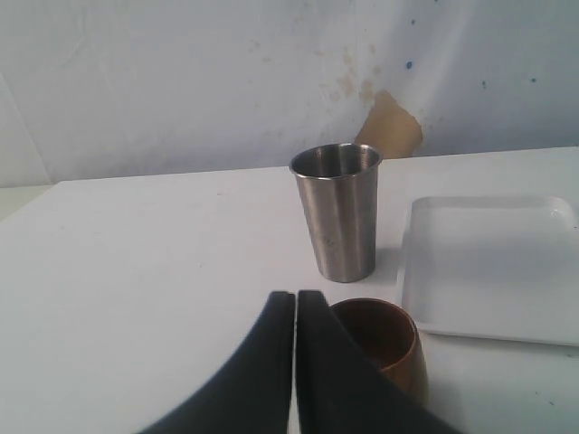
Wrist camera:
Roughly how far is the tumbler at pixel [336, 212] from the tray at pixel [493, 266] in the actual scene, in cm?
Looks like 16.5cm.
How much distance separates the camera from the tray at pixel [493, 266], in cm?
42.3cm, roughly.
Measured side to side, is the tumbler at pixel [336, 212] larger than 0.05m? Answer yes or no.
yes
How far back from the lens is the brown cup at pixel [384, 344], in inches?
11.6in.
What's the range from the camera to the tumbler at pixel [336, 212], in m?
Maybe 0.383m.
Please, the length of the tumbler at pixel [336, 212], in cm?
It's about 13.6cm long.
